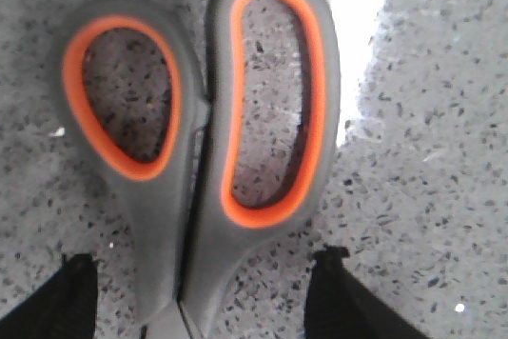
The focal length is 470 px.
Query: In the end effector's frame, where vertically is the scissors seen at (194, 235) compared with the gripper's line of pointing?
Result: up by 4 millimetres
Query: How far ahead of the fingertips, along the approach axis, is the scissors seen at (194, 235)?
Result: 20 millimetres
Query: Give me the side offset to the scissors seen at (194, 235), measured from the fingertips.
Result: left by 2 millimetres
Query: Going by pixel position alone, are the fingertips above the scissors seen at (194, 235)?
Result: no
